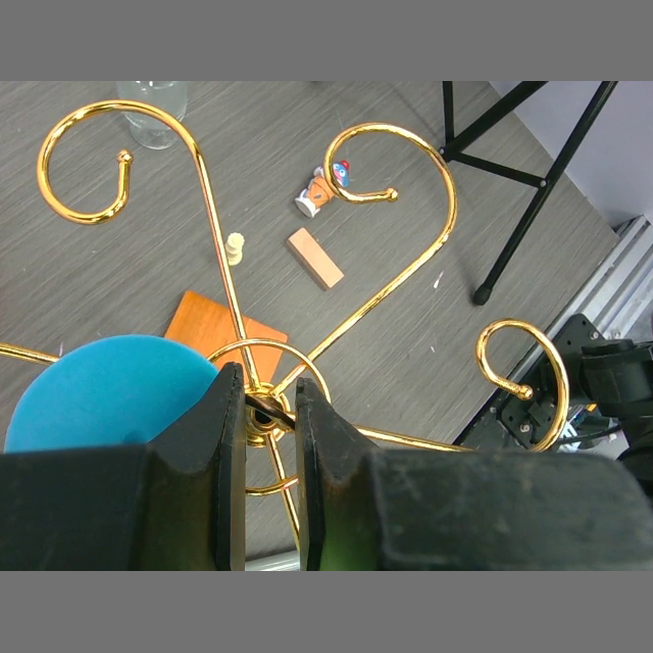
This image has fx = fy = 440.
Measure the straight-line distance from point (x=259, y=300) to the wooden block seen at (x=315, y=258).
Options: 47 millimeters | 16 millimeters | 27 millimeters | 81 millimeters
81 millimeters
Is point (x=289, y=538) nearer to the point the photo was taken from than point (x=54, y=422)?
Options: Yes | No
No
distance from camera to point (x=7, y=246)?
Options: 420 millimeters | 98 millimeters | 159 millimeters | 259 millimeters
420 millimeters
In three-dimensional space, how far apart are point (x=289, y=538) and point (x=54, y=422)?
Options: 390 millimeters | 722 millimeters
390 millimeters
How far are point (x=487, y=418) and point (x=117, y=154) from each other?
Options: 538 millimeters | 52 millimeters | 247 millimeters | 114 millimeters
538 millimeters
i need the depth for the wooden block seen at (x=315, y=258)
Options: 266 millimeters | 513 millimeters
513 millimeters
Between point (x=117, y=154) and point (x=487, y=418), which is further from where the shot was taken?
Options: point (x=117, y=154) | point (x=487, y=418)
point (x=487, y=418)
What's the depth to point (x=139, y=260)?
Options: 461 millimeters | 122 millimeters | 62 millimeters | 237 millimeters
461 millimeters
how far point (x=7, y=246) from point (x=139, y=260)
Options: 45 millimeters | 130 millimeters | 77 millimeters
130 millimeters
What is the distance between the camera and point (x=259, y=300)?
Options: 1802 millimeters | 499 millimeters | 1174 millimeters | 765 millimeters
499 millimeters
